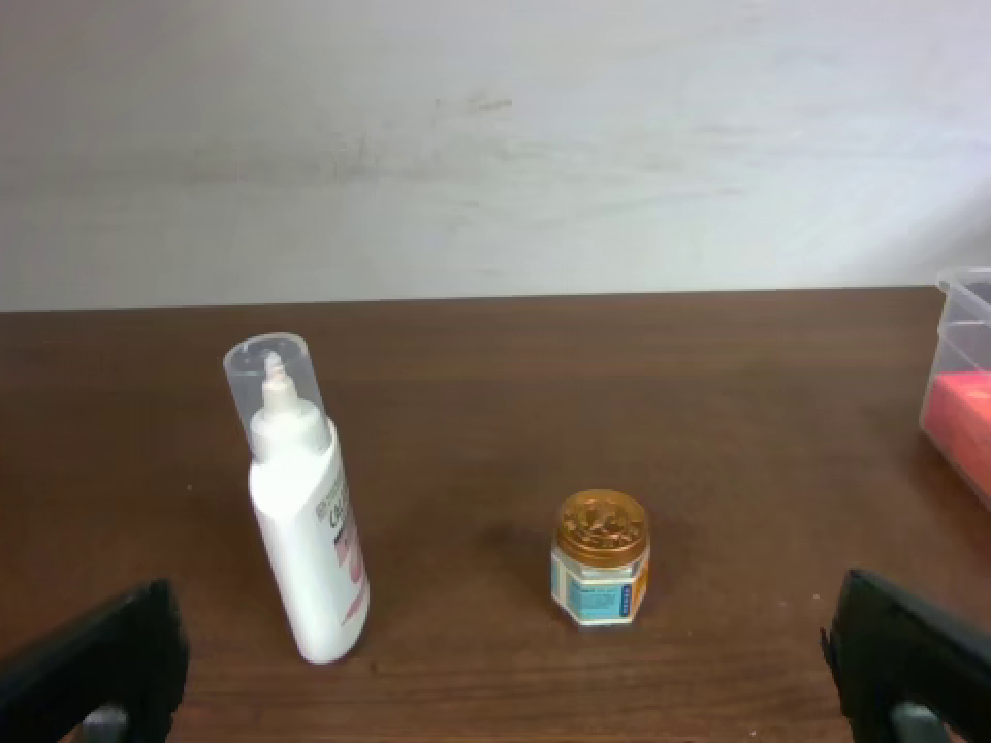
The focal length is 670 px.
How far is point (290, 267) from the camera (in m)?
0.62
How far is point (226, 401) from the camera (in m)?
0.49
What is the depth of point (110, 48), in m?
0.53
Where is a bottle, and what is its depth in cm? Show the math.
Position in the image: (298, 481)
Opposite edges: (255, 507), (346, 488)
Size in pixels = sqrt((346 - 255)**2 + (507 - 488)**2) = 93 px
Actual size ~ 3.3 cm
Depth = focal length * actual size / size in pixels = 670 * 3.3 / 93 = 23.8 cm
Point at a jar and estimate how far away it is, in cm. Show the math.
Position in the image: (601, 539)
Opposite edges: (600, 490), (600, 624)
Size in pixels = 624 - 490 = 134 px
Actual size ~ 5.9 cm
Depth = focal length * actual size / size in pixels = 670 * 5.9 / 134 = 29.5 cm
